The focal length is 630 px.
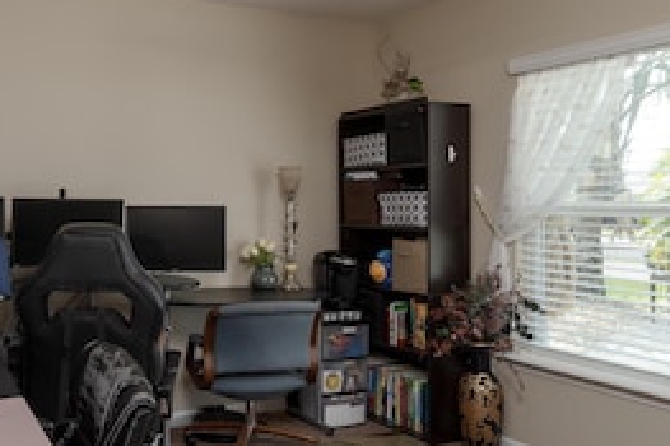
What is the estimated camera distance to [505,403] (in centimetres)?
374

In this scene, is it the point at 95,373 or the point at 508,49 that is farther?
the point at 508,49

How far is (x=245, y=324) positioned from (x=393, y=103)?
5.65 ft

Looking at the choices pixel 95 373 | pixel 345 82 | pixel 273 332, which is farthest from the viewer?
pixel 345 82

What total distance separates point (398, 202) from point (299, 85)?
103 cm

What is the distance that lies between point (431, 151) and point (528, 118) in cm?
50

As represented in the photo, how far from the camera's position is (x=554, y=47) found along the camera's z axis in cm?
356

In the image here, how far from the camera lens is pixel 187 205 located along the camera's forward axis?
3757mm

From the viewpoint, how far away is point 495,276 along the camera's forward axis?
3783 mm

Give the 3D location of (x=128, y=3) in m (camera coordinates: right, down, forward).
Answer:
(-1.23, -1.30, 3.50)

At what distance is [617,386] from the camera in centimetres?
332

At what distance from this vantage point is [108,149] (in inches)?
136

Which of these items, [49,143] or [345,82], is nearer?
[49,143]

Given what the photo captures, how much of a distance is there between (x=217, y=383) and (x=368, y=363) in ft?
3.90

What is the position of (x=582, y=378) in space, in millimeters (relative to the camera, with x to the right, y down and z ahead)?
(1089, 736, 3447)

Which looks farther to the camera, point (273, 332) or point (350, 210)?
point (350, 210)

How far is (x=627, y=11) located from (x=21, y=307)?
2997 millimetres

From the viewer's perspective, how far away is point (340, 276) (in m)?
4.08

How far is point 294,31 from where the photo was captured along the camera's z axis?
13.8ft

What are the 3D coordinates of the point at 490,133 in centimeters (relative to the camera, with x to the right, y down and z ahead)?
(79, -51, 388)

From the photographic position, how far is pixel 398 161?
3.96m

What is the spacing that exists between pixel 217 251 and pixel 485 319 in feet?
4.82

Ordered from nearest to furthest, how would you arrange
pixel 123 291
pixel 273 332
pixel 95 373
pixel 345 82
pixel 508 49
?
pixel 95 373 < pixel 123 291 < pixel 273 332 < pixel 508 49 < pixel 345 82
